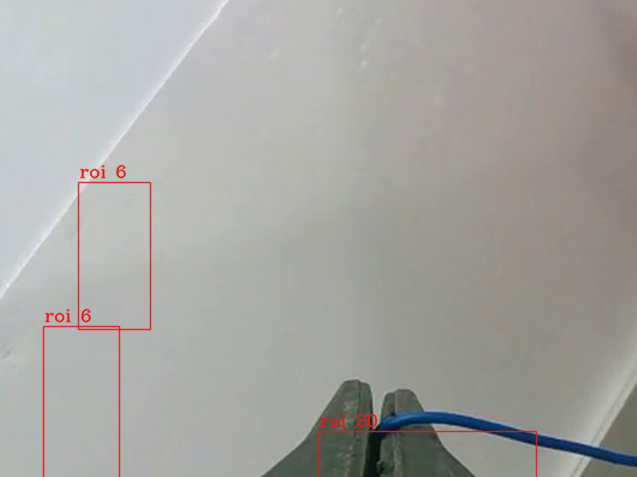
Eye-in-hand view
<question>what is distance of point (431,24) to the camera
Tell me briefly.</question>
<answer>Depth: 709 mm.</answer>
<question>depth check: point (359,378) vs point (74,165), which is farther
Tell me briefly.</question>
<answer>Point (359,378) is the more distant one.</answer>
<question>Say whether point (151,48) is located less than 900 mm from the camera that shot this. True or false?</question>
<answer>True.</answer>
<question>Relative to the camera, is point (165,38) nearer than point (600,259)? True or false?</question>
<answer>True.</answer>
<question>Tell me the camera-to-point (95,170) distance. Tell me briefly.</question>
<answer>About 615 mm from the camera.</answer>
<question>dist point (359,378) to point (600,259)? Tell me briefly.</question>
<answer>Roughly 307 mm.</answer>
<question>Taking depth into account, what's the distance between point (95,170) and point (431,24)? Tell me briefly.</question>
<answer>Somewhere around 333 mm.</answer>
